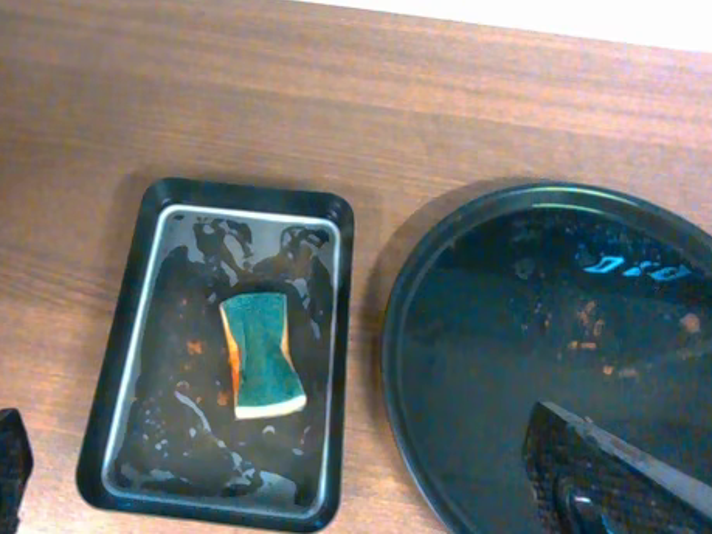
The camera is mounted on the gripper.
How far does the small sponge tray at column 279, row 495 lie from the point of view of this shot, in centimetres? Reply in plain English.
The distance from the camera to the small sponge tray at column 279, row 495 is 38.0 cm.
In the wrist-mounted camera's frame, is an up or a down shift needed to point at the small sponge tray at column 279, row 495? Reply in plain English.
As shown by the wrist cam, the gripper reaches the small sponge tray at column 279, row 495 in aim by moving down.
